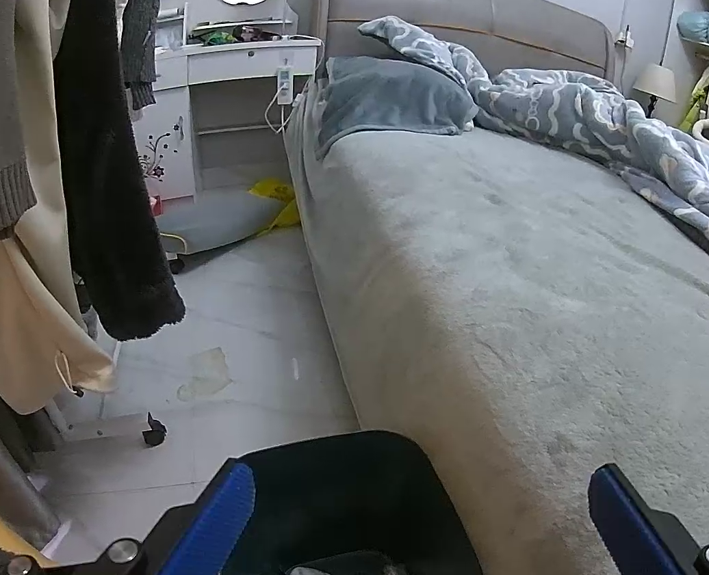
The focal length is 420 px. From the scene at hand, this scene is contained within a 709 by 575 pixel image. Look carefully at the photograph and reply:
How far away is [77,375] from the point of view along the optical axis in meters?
0.441

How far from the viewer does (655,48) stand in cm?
183.6

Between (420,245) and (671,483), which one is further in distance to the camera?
(420,245)

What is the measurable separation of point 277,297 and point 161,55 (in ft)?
3.378

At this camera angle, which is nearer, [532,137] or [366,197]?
[366,197]

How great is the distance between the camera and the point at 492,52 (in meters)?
1.612

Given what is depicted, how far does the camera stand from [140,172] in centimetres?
47.1

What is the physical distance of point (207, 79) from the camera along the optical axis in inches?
53.59

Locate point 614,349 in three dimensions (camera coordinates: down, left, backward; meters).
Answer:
(0.047, -0.213, -0.297)

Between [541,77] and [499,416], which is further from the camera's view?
[541,77]

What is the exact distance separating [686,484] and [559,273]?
0.262 metres

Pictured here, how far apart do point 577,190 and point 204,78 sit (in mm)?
1318

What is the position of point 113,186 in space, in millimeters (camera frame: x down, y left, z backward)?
(-132, 297, -447)

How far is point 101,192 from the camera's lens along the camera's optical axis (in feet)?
1.441

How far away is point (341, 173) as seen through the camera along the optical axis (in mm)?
841

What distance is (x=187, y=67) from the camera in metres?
1.312

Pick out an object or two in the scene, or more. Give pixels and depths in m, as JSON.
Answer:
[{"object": "pale crumpled scrap", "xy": [207, 372], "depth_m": 0.888}, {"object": "yellow bag", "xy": [275, 195], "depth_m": 1.588}, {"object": "white dressing table", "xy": [244, 72], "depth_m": 1.386}, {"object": "grey cushion", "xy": [217, 219], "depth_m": 1.322}, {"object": "dark blue trash bin", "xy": [354, 496], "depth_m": 0.459}]

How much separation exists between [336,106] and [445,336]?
0.849 m
